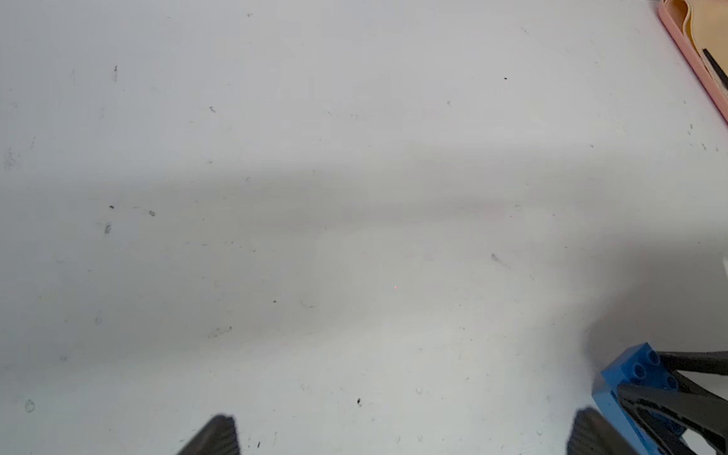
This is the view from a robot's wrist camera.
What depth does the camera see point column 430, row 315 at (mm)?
Its depth is about 294 mm.
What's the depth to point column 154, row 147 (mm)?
That's 303 mm.
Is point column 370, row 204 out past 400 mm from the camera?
Nope.
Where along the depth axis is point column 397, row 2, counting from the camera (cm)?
Roughly 41.2 cm.
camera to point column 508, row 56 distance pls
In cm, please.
Looks like 41.4 cm.
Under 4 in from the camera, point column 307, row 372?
Nope.
